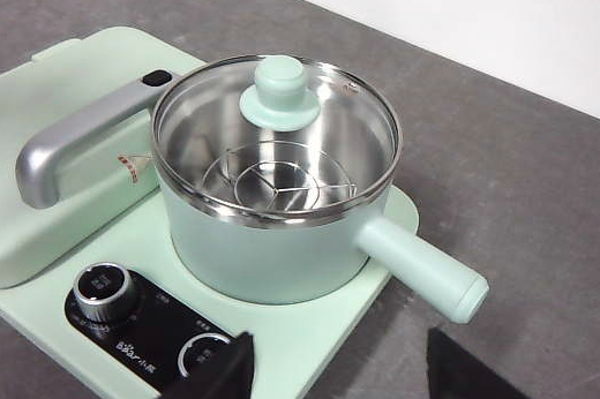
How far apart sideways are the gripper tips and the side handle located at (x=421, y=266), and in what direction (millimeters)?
48 millimeters to the right to line up with the side handle located at (x=421, y=266).
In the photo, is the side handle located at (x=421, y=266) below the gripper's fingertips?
No.
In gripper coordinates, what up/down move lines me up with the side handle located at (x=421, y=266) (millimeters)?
The up/down offset of the side handle located at (x=421, y=266) from the tool axis, in gripper coordinates, is 63 millimeters down.
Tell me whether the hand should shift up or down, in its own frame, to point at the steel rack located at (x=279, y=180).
For pointing at the steel rack located at (x=279, y=180), the required vertical shift in the gripper frame is down.
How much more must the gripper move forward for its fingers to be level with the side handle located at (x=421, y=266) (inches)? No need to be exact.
7 inches ahead.
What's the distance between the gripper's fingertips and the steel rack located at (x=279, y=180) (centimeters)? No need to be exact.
That's about 26 centimeters.
